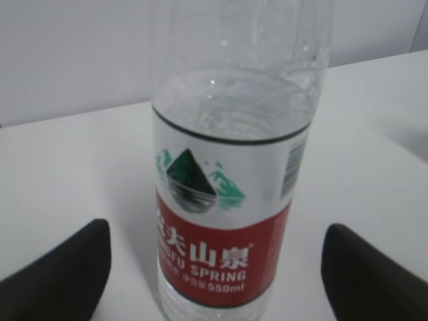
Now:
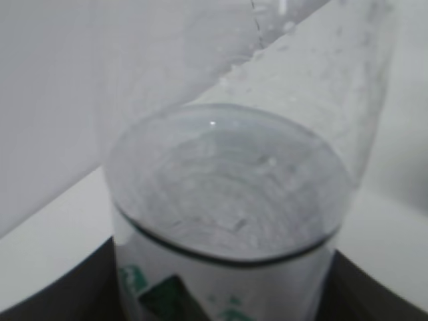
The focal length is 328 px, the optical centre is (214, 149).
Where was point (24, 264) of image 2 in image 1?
[19, 148]
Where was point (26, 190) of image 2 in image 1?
[46, 91]
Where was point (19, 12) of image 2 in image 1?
out of view
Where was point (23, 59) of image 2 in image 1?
out of view
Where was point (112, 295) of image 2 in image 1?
on the gripper
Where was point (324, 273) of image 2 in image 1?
on the gripper
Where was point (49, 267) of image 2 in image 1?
[42, 159]
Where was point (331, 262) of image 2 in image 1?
on the gripper
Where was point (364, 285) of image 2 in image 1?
on the gripper
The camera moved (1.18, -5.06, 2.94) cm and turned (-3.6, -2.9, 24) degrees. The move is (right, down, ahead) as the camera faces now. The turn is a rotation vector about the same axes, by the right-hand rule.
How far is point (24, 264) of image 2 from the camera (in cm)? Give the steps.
Match in image 1: (19, 148)
Lens distortion: small
With the camera's turn undone = (19, 148) rotated by (3.6, 2.9, -24) degrees = (53, 202)
Disparity in y = 202 − 264 = -62 px
Pixels from centre = 202 − 149 = 53 px
Depth = (focal length × move down − pixels from centre × move ahead) ÷ disparity = (328 × (-5.06) − 53 × 2.94) ÷ (-62) = (-1659.68 − 155.82) ÷ (-62) = -1815.5 ÷ (-62) = 29.3 cm
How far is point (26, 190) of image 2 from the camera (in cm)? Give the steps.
Match in image 1: (46, 91)
Lens distortion: small
With the camera's turn undone = (46, 91) rotated by (3.6, 2.9, -24) degrees = (52, 141)
Disparity in y = 141 − 190 = -49 px
Pixels from centre = 141 − 149 = -8 px
Depth = (focal length × move down − pixels from centre × move ahead) ÷ disparity = (328 × (-5.06) − (-8) × 2.94) ÷ (-49) = (-1659.68 − (-23.52)) ÷ (-49) = -1636.16 ÷ (-49) = 33.4 cm
